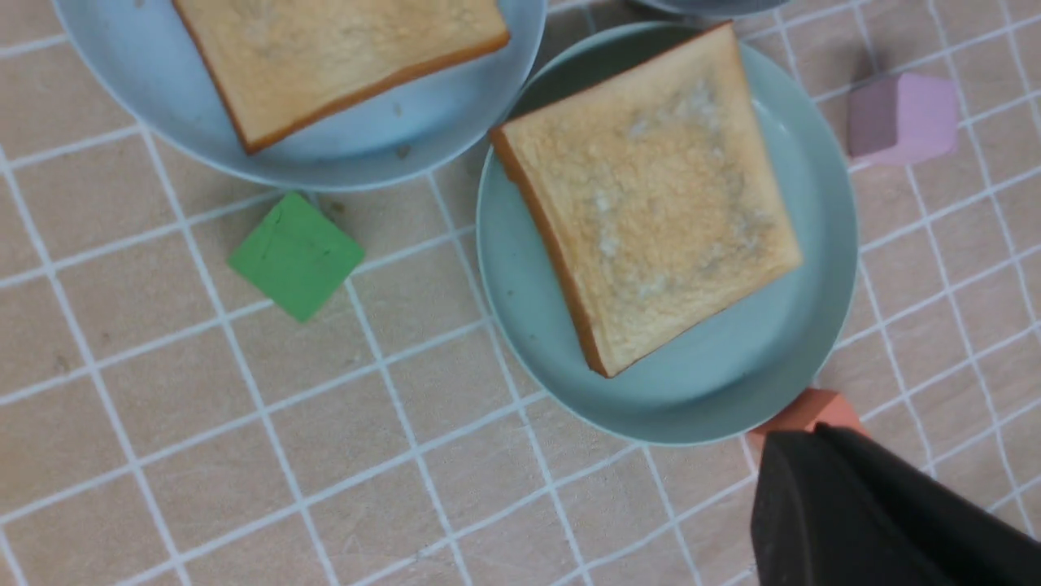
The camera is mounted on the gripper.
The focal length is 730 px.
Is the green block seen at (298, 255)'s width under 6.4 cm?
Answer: yep
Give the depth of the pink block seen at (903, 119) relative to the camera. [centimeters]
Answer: about 35.0 cm
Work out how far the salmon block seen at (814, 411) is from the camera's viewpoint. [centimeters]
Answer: about 32.8 cm
